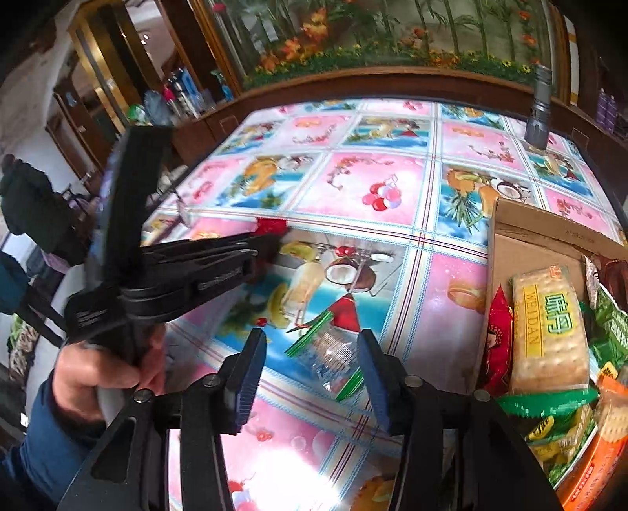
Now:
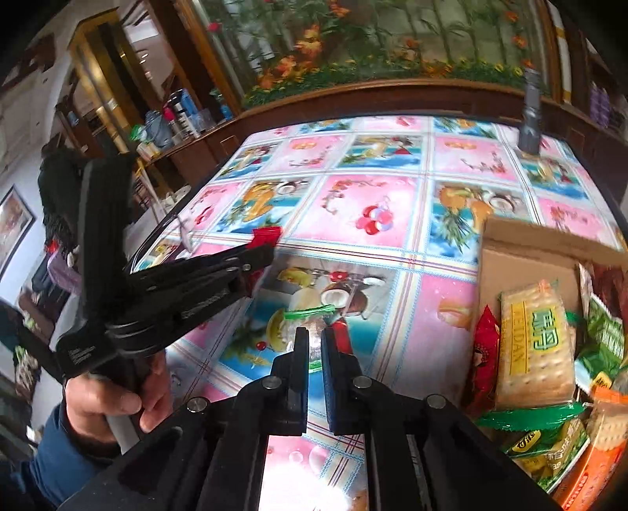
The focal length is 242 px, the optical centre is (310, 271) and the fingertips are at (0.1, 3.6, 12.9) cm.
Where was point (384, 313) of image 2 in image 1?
[393, 291]
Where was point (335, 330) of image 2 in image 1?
[342, 306]
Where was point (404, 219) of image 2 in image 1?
[412, 198]
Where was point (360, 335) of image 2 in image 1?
[369, 312]
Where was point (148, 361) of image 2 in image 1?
[147, 335]
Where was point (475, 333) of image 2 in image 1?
[488, 314]
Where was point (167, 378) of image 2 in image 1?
[163, 354]
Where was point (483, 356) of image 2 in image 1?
[497, 338]
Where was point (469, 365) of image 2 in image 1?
[483, 346]
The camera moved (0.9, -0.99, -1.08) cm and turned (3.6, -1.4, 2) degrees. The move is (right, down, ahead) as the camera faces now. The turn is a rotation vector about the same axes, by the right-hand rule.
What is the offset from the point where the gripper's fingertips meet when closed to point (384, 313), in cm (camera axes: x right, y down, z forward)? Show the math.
Match in image 1: (393, 291)
Lens distortion: small
Without the rotation = (393, 291) rotated by (-3.6, 1.4, -2) degrees = (401, 304)
Disparity in x = 401 - 384 = 17 px
Pixels from centre = 401 - 310 = 91 px
Depth = (focal length * move right - pixels from centre * move ahead) / disparity = (242 * 0.9 - 91 * (-1.08)) / 17 = (217.8 - (-98.28)) / 17 = 316.08 / 17 = 18.6 cm
Right of the camera ~ 6.0 cm
Down from the camera ~ 3.4 cm
From the fingertips = (right, down, depth) - fingertips = (6.0, 3.4, 18.6) - (0.1, 3.6, 12.9) = (5.9, -0.2, 5.7) cm
Between the fingers? no
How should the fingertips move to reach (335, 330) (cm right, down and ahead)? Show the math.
Match in image 1: (342, 306)
Lens distortion: small
Without the rotation = (342, 306) rotated by (-3.6, 1.4, -2) degrees = (350, 321)
Disparity in x = 350 - 335 = 15 px
Pixels from centre = 350 - 310 = 40 px
Depth = (focal length * move right - pixels from centre * move ahead) / disparity = (242 * 0.9 - 40 * (-1.08)) / 15 = (217.8 - (-43.2)) / 15 = 261 / 15 = 17.4 cm
Right of the camera = (x - centre x) * depth / focal length = (335 - 310) * 17.4 / 242 = 1.8 cm
Down from the camera = (y - centre y) * depth / focal length = (330 - 271) * 17.4 / 242 = 4.2 cm
From the fingertips = (right, down, depth) - fingertips = (1.8, 4.2, 17.4) - (0.1, 3.6, 12.9) = (1.7, 0.6, 4.5) cm
Between the fingers? no
